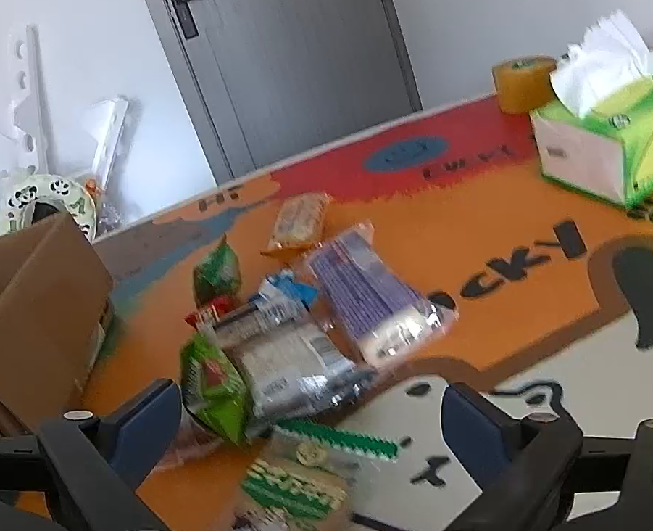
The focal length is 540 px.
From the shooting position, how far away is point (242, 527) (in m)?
0.201

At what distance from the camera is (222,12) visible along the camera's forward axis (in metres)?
1.806

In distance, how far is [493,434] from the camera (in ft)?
0.338

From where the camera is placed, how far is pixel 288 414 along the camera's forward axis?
25.7cm

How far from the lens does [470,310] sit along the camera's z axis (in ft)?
1.024

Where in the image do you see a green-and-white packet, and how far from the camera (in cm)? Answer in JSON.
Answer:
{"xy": [292, 487], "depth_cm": 21.2}

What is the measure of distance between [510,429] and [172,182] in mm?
2053

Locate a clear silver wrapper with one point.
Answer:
(285, 360)

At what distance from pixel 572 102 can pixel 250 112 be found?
1.762 m

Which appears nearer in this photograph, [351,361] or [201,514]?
[201,514]

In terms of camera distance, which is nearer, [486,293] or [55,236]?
[486,293]

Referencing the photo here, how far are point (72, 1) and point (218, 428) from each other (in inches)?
76.18

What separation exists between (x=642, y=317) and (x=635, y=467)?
22.2cm

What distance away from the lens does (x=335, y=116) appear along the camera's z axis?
208.0cm

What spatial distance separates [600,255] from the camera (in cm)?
31.4

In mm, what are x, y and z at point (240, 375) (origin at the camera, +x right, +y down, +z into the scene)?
(-45, 58, 277)

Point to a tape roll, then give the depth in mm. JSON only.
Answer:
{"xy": [520, 82], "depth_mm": 561}

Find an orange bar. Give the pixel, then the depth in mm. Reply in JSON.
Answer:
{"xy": [298, 219], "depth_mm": 440}

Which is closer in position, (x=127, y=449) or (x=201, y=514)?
(x=127, y=449)

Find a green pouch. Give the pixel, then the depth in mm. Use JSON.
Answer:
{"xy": [212, 387], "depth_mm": 259}

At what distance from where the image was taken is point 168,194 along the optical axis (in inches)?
80.09

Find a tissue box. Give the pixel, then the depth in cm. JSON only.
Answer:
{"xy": [626, 143], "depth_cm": 31.6}

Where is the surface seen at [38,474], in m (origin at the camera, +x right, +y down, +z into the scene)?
(-0.050, 0.037, 0.080)
